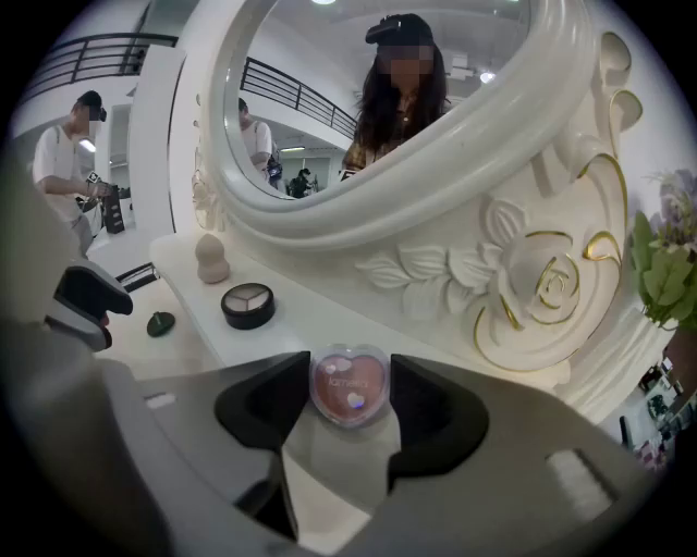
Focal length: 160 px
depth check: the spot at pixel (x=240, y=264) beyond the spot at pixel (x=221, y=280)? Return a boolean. true
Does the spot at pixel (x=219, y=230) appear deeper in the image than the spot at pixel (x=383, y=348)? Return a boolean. true
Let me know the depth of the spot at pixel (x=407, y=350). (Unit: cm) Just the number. 13.6
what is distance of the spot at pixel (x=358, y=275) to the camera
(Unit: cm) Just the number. 14.9
